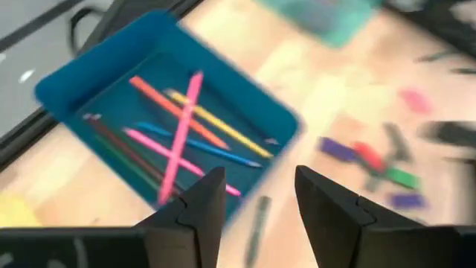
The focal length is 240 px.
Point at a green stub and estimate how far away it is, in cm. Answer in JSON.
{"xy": [400, 177], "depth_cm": 35.2}
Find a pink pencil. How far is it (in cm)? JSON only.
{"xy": [132, 133], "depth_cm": 31.4}
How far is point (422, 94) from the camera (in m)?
0.42
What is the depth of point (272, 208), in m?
0.31
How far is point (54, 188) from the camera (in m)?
0.28
